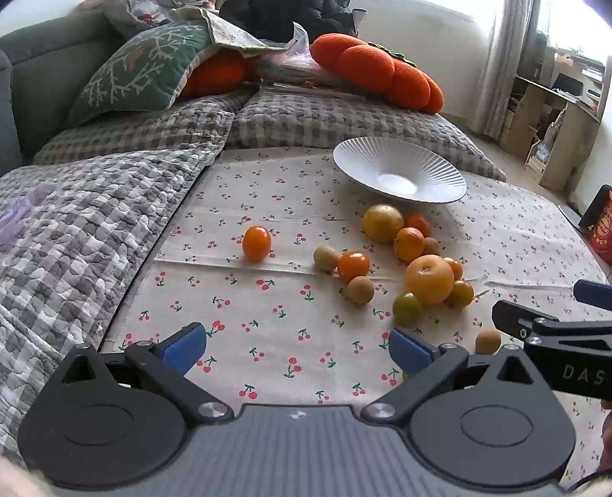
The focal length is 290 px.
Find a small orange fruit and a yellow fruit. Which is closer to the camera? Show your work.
Small orange fruit: at (428, 276), depth ≈ 24.7 cm
Yellow fruit: at (381, 223), depth ≈ 31.5 cm
Depths: 24.7 < 31.5
Closer: small orange fruit
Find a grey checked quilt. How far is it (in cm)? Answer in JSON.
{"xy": [272, 119], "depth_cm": 47.6}
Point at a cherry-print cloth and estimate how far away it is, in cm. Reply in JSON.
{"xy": [287, 340], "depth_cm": 23.7}
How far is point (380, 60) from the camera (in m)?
0.484
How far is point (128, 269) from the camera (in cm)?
25.5
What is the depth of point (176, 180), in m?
0.350
